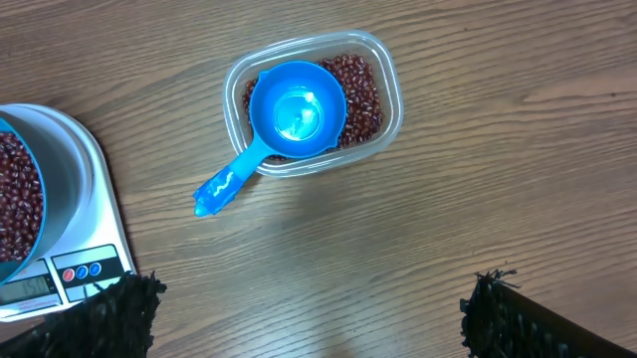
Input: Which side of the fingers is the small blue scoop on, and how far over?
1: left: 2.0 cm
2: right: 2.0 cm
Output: 1
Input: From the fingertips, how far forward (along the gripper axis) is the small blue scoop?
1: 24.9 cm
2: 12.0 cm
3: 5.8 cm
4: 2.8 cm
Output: 1
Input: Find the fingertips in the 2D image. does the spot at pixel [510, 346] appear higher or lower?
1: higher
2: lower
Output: 2
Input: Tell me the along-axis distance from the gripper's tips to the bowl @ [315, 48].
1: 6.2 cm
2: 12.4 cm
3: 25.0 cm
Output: 3
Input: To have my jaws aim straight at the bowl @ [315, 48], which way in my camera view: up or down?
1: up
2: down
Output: 1
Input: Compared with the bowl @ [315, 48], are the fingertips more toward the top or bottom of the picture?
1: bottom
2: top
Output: 1
